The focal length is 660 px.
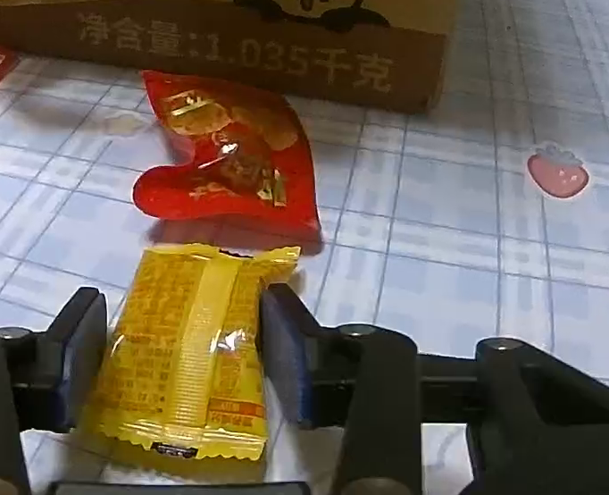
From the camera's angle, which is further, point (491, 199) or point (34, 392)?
point (491, 199)

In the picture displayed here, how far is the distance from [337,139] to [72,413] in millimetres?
155

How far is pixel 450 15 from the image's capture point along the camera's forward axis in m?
0.215

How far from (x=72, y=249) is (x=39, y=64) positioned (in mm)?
116

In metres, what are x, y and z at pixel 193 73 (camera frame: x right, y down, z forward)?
(-0.043, -0.068, 0.250)

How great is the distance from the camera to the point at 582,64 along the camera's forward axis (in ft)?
0.935

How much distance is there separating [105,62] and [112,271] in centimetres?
11.6

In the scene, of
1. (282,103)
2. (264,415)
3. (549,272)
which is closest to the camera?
(264,415)

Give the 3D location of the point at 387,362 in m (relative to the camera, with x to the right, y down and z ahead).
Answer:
(0.012, 0.016, 0.089)

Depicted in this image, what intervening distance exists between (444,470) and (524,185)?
0.113m

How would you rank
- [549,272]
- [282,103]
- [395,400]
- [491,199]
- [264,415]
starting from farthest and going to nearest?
[282,103], [491,199], [549,272], [264,415], [395,400]

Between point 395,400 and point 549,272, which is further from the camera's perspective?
point 549,272

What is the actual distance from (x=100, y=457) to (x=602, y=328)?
0.135 meters

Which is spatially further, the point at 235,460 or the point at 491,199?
the point at 491,199

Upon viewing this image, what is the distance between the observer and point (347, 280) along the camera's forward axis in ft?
0.604

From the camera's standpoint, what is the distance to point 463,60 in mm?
280

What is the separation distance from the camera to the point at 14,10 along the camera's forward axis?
0.804ft

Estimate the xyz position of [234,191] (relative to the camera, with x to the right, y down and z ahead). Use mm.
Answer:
(-21, -16, 194)

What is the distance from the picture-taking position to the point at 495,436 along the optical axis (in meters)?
0.078

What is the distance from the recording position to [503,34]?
0.300 meters

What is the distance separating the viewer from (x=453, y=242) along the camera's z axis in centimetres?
19.7

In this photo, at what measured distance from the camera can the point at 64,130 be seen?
8.87 inches

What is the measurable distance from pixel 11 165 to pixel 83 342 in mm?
124
